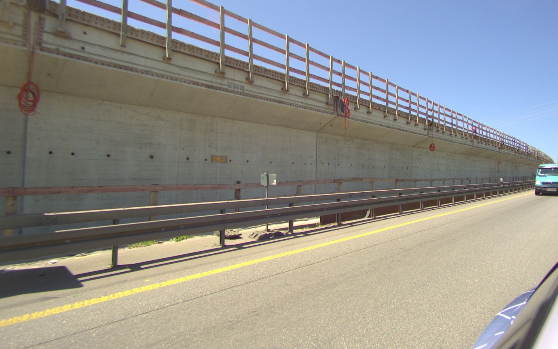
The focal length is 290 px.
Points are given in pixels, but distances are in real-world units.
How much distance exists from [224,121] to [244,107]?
2.79 ft

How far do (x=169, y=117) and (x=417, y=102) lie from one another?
14968 millimetres

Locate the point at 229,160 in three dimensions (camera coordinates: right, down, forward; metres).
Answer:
(-1.63, -0.36, 10.17)

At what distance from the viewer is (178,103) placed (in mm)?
8696

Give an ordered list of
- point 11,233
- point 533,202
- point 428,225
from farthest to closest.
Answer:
point 533,202 → point 428,225 → point 11,233

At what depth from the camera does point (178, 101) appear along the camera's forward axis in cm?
864

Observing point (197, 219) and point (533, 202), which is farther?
point (533, 202)

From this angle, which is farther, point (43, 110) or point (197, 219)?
point (197, 219)

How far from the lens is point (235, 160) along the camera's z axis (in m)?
10.4

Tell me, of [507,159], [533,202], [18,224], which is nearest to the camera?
[18,224]

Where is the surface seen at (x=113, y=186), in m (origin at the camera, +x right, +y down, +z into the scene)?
(-3.54, 0.32, 6.32)

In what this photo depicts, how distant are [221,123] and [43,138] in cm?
487

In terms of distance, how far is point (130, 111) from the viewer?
8129 millimetres

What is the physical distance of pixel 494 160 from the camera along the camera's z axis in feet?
111

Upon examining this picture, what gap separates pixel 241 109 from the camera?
997 cm

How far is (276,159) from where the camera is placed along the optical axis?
38.0ft

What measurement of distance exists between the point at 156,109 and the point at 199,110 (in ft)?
4.34

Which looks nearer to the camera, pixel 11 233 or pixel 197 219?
pixel 11 233

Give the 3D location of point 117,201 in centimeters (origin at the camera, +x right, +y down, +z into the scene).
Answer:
(-429, 79, 785)

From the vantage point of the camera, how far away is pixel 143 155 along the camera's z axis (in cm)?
832

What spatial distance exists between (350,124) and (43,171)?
11625 millimetres

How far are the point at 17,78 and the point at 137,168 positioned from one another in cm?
317

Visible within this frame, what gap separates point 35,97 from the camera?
234 inches
